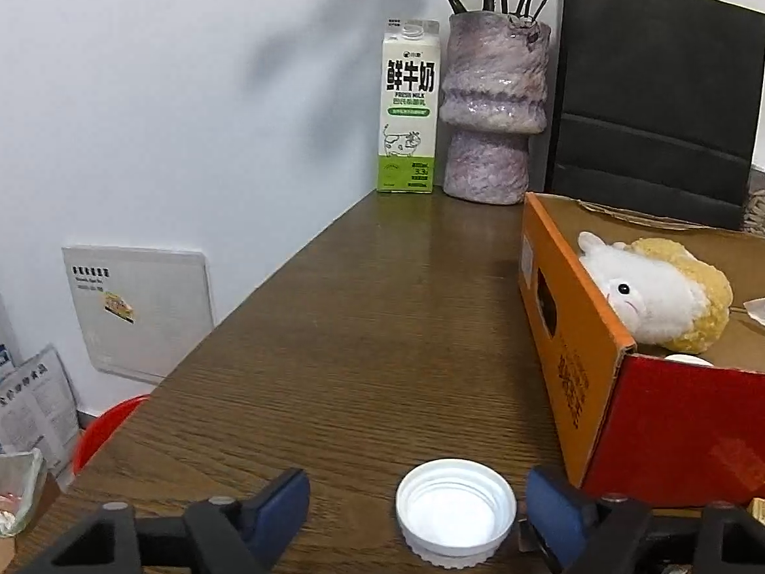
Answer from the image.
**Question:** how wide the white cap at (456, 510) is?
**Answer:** Roughly 0.040 m.

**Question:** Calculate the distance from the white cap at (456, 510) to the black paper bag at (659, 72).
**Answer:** Roughly 0.560 m.

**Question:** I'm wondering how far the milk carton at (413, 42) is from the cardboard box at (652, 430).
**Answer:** Roughly 0.552 m.

